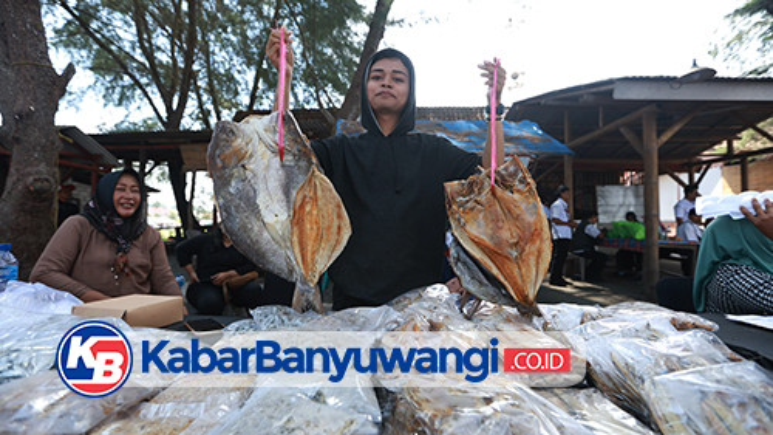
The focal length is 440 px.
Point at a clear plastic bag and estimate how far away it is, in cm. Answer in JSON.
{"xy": [306, 412], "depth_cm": 74.4}
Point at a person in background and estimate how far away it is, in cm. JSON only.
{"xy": [390, 181], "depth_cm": 142.1}
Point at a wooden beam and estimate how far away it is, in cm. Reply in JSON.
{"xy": [651, 205], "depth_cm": 493.9}
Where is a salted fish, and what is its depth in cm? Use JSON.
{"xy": [277, 202], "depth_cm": 112.9}
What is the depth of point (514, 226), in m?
1.061
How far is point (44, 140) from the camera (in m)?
3.250
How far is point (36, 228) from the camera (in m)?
3.223
